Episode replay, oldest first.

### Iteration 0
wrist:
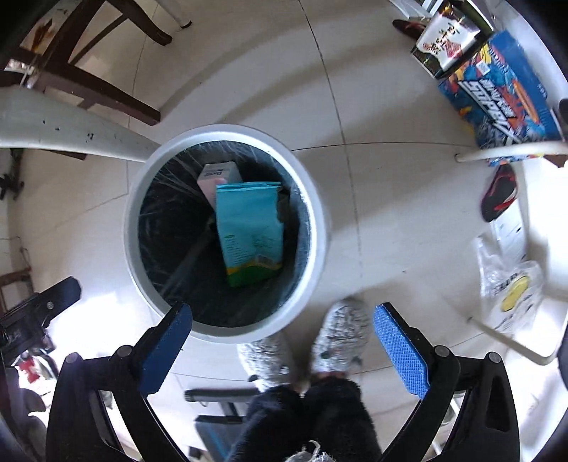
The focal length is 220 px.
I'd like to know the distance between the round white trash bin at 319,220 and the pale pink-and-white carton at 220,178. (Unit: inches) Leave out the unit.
5.5


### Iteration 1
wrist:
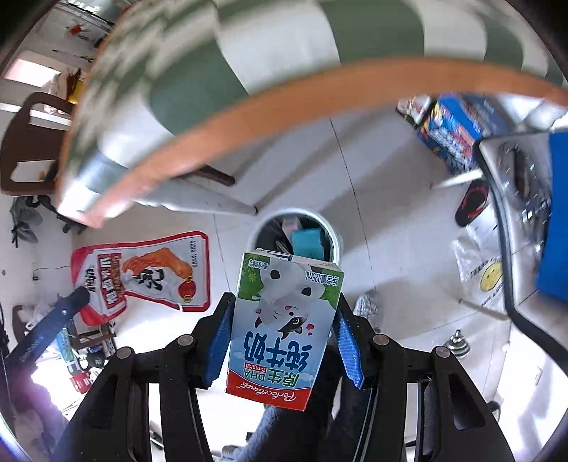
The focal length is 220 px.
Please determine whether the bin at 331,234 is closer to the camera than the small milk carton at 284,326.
No

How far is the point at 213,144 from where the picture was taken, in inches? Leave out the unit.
7.4

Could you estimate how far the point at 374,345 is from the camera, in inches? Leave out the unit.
2.9

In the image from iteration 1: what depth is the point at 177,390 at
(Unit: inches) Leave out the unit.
2.0

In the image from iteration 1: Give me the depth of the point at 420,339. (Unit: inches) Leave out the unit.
27.1


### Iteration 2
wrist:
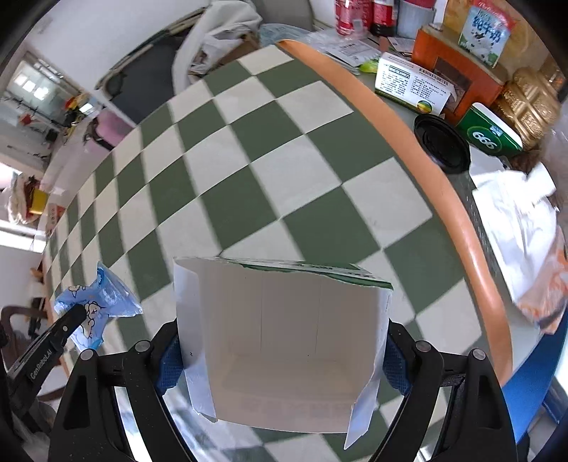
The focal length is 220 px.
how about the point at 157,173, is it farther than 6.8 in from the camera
Yes

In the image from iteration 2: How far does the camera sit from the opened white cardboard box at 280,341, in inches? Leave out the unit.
3.1

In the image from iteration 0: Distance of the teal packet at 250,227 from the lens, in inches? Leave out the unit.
11.2

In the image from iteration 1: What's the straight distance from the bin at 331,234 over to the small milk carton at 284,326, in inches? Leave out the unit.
17.9

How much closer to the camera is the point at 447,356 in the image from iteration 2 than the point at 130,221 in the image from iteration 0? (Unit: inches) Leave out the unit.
6.5

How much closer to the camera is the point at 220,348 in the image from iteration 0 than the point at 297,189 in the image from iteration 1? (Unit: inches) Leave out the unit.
12.1

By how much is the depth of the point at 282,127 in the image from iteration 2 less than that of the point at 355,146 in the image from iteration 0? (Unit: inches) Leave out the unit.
6.9

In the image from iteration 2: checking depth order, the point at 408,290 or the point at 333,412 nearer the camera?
point at 333,412

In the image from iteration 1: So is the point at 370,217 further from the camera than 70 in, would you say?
No

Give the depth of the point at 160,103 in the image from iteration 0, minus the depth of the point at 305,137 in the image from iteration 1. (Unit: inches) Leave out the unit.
-14.3

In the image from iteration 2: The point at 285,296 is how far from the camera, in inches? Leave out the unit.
3.1

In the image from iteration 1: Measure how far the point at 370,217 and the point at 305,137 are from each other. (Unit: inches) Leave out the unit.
16.1

